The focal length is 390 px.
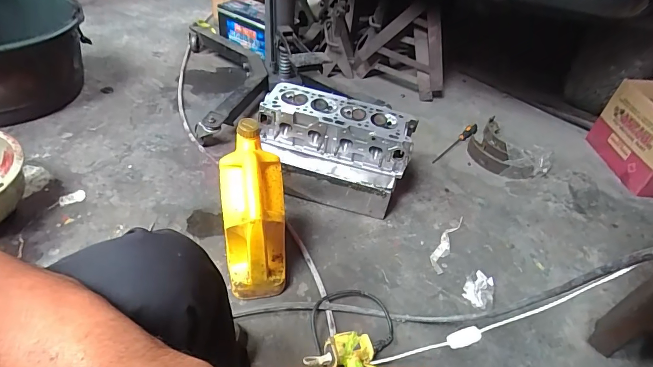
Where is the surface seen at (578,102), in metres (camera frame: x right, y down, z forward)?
(0.942, -0.302, 1.442)

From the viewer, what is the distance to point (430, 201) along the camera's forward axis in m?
1.097

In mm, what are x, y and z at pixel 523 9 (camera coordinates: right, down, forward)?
(590, -521, 1154)

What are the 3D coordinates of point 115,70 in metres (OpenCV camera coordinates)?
(-0.791, -0.424, 1.443)

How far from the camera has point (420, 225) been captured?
3.374ft

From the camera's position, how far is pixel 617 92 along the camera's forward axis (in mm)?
1248

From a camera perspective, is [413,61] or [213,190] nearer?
[213,190]

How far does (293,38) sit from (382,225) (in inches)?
26.86

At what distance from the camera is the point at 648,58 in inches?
46.31

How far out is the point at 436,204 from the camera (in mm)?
1088

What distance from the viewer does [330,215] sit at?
102.9cm

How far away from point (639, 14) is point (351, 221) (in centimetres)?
94.3

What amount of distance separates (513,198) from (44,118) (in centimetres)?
141.9

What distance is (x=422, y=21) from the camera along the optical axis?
1.364 m

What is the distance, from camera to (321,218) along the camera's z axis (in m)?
1.019

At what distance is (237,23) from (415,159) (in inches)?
33.73

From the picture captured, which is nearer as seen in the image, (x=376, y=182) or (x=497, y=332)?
(x=497, y=332)

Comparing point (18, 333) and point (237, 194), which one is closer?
point (18, 333)

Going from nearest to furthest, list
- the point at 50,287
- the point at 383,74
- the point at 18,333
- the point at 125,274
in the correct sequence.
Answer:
the point at 18,333 < the point at 50,287 < the point at 125,274 < the point at 383,74

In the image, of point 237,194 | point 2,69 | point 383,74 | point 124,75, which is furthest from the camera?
point 383,74

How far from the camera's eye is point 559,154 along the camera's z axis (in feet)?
4.317

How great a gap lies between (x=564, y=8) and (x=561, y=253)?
691 mm

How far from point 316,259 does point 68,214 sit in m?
0.613
